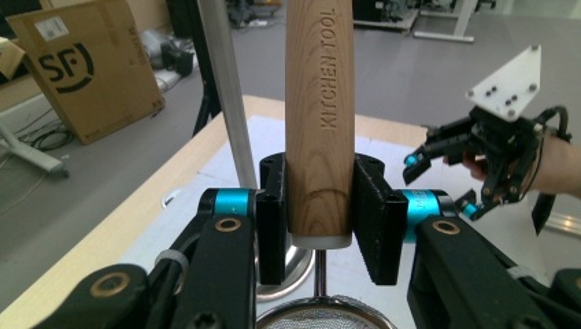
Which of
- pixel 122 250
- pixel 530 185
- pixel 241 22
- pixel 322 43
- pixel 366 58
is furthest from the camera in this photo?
pixel 241 22

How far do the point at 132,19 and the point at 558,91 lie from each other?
8.784ft

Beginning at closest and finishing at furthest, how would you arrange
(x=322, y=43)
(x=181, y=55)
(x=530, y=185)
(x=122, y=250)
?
(x=322, y=43) → (x=530, y=185) → (x=122, y=250) → (x=181, y=55)

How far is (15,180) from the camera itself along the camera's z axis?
4.582 ft

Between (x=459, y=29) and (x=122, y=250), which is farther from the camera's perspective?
(x=459, y=29)

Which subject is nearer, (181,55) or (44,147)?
(44,147)

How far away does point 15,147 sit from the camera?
147.0 centimetres

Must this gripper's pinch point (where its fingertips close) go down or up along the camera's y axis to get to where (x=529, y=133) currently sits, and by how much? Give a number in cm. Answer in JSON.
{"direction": "up", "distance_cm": 3.8}

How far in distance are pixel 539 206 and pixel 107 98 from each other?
1830 mm

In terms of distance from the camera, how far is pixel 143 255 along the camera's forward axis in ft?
1.269

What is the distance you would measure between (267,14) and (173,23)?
1123mm

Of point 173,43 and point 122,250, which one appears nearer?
point 122,250

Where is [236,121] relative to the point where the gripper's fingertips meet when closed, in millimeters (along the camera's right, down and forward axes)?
(-57, -45, 146)

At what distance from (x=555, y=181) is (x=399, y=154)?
0.746 ft

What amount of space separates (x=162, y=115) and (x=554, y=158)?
186.6 centimetres

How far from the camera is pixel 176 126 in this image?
1.730 metres

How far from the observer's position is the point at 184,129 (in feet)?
5.593

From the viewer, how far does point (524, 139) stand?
30.0 centimetres

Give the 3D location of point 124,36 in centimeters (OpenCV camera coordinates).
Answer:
(-86.7, -66.7, 153.4)

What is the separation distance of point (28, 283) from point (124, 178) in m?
0.527

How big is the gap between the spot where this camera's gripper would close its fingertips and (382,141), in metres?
0.475

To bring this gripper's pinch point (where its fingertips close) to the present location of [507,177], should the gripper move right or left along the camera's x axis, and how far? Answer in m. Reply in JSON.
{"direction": "right", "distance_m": 0.213}

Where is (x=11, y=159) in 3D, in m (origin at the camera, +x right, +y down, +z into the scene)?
(-1.430, -0.025, 1.513)

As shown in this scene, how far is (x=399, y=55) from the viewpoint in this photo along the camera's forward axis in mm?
2489

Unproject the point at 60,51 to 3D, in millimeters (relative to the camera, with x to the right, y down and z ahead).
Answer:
(-1058, -522, 1358)

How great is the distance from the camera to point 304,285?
1.153ft

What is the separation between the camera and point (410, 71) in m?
2.243
